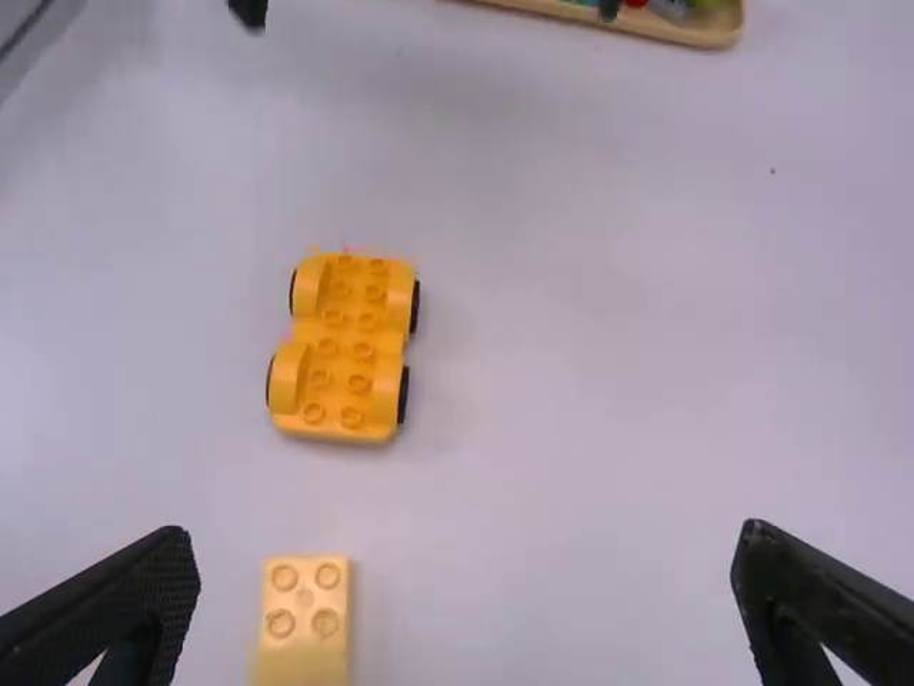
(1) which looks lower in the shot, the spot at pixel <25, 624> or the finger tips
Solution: the spot at pixel <25, 624>
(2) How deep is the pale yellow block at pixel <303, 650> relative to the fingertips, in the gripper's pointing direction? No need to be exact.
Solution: 65 mm
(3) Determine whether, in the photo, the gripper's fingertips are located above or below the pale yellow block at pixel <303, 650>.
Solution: above
